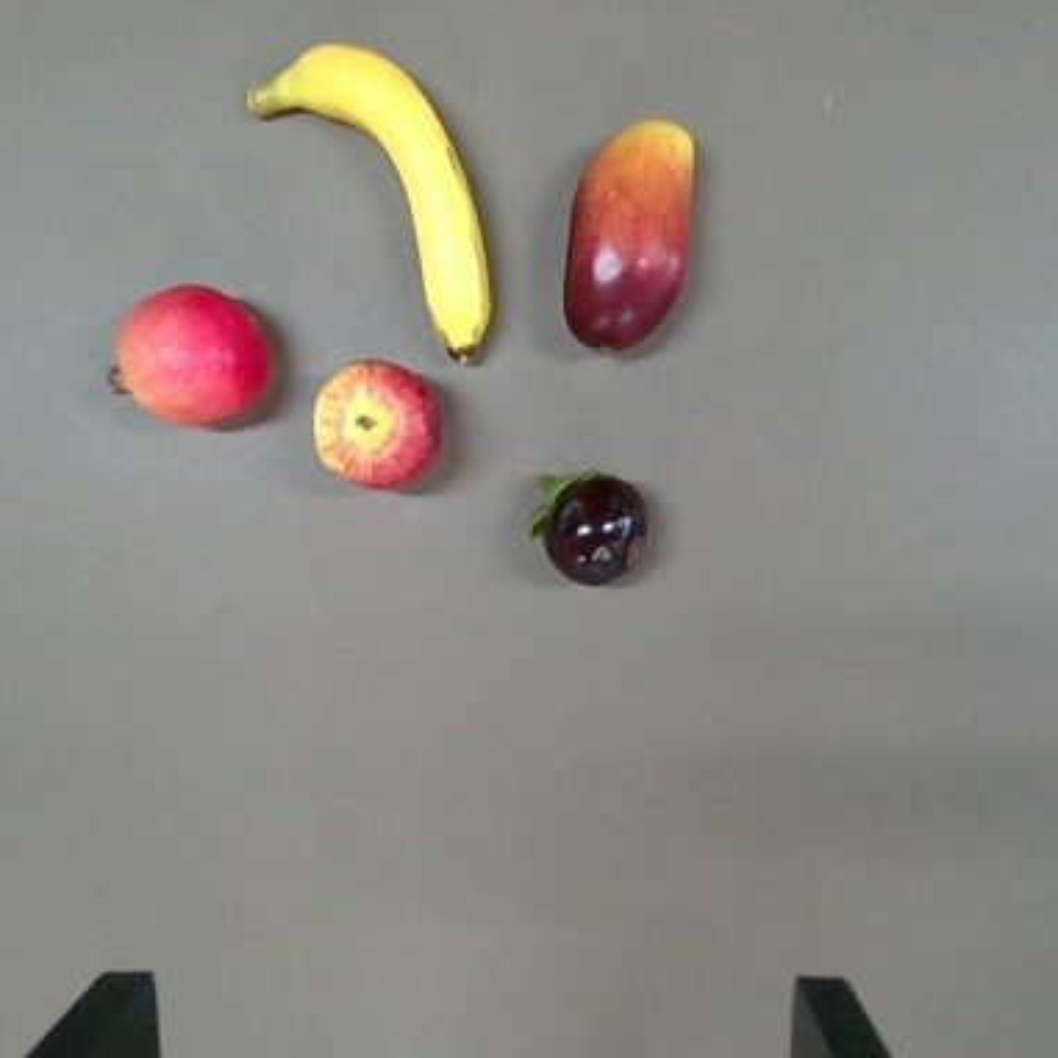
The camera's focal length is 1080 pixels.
If the gripper ignored the item closer to the image's bottom edge, which of the banana at pixel [415, 181] or the apple at pixel [381, 420] would it pick?
A. the banana B. the apple
A
Reading the image line by line, starting at the top like a page of text, which of the banana at pixel [415, 181] or the apple at pixel [381, 420] comes earlier?
A. the banana B. the apple
A
